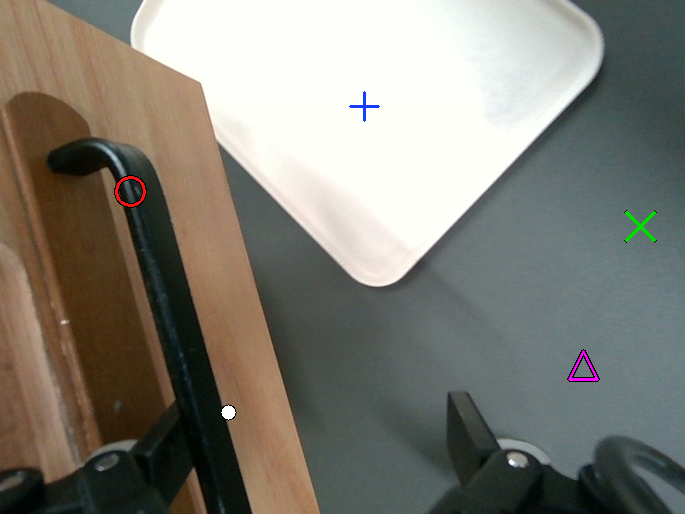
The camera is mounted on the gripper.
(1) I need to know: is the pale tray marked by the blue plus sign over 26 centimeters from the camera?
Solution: Yes.
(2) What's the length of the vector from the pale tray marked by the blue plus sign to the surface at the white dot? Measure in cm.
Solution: ~28.6 centimeters.
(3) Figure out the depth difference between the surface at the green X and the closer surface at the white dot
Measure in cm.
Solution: ~13.8 centimeters.
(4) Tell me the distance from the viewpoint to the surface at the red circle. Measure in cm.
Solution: ~12.2 centimeters.
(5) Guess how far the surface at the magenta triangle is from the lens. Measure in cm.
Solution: ~33.4 centimeters.
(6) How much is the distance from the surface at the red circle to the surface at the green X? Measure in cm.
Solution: ~34.7 centimeters.
